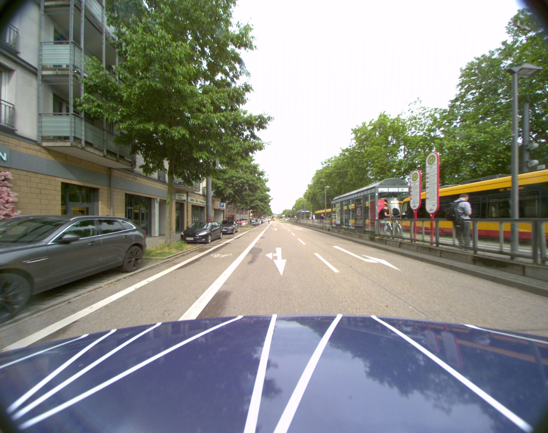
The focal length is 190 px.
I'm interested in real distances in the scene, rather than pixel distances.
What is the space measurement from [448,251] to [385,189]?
16.9ft

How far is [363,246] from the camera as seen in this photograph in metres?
10.3

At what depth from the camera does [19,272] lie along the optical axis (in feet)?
10.1

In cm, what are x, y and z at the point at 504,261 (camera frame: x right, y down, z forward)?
(533, 100, 447)

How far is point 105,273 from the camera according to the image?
476 centimetres

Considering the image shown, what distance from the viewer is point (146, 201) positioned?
569 inches

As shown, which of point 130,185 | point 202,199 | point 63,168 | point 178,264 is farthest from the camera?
point 202,199

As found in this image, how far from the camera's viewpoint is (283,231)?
954 inches

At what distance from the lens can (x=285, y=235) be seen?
18657mm

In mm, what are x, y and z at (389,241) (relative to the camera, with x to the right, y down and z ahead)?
(5443, 1092, 9129)

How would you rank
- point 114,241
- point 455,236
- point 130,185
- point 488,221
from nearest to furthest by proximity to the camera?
1. point 114,241
2. point 455,236
3. point 488,221
4. point 130,185

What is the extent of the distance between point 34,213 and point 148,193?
6.61 meters

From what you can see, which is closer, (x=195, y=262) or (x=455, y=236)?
(x=455, y=236)

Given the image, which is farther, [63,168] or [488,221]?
[488,221]

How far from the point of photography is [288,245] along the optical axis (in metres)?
11.8

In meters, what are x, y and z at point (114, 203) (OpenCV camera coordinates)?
(-9.02, -0.85, 10.80)

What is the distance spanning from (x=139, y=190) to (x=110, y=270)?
9673 mm

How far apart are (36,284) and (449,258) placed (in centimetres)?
968

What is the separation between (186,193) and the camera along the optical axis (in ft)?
64.1

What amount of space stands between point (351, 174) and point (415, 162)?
38.4 feet

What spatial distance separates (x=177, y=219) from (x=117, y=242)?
16.4 m

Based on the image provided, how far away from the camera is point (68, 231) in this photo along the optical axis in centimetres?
408

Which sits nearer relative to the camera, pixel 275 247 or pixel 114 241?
pixel 114 241
